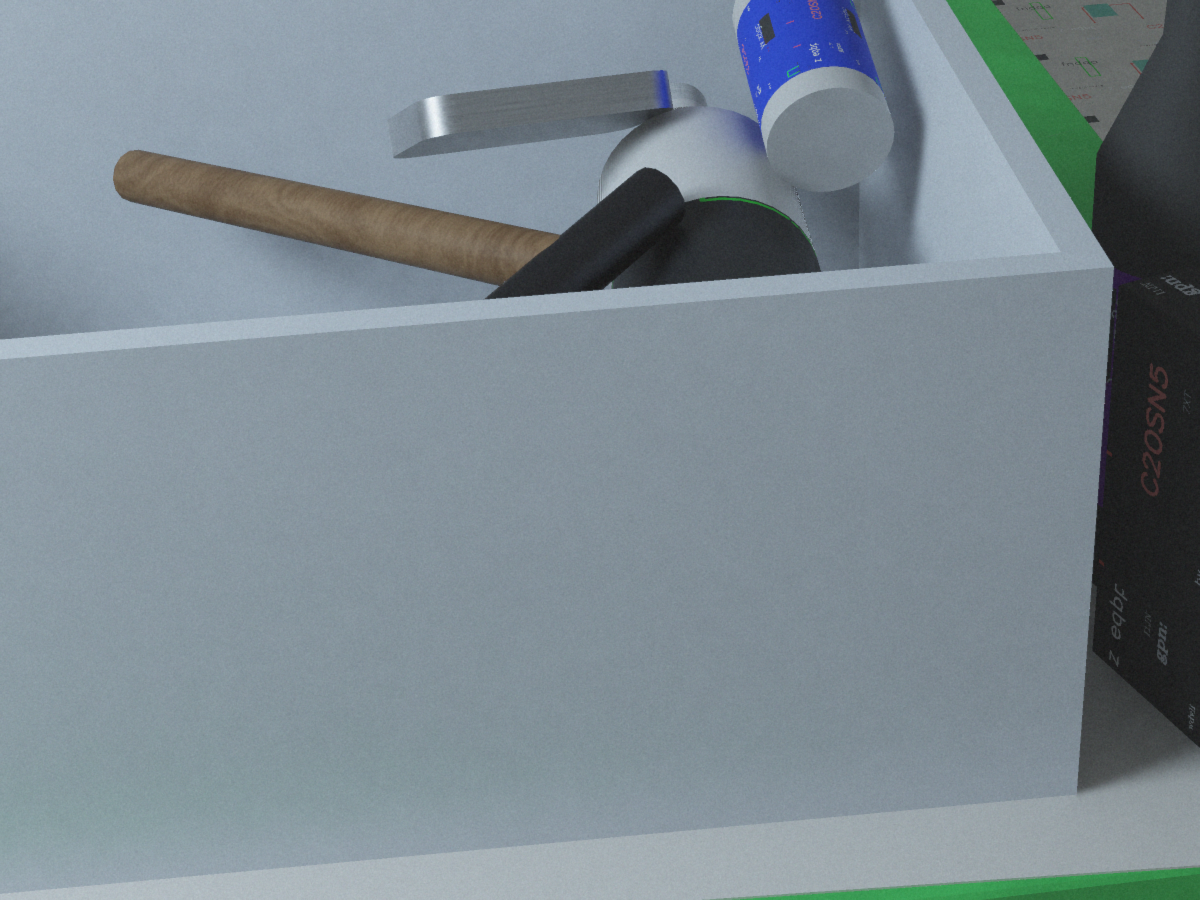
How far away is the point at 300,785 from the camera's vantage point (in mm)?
810

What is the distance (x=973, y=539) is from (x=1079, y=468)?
0.044 m

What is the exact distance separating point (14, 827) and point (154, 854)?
2.01 inches

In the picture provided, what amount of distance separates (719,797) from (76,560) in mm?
250

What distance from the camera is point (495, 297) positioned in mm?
846

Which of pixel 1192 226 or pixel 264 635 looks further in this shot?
pixel 1192 226

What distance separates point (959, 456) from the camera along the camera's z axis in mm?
761

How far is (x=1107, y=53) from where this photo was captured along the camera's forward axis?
3.885 m

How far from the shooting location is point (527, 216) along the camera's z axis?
112.6 cm

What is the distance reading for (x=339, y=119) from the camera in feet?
3.582

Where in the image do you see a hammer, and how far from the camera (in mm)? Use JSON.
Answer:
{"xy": [418, 227], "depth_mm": 915}

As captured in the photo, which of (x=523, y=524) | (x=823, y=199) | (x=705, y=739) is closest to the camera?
(x=523, y=524)

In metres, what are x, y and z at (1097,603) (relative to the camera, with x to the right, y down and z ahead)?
(0.201, 0.062, 0.903)

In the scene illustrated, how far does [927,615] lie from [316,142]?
0.448 m

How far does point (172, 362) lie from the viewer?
72.0 centimetres

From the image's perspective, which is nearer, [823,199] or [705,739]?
[705,739]

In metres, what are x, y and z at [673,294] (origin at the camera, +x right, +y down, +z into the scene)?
(0.024, -0.051, 0.729)

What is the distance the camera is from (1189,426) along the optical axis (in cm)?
81.2
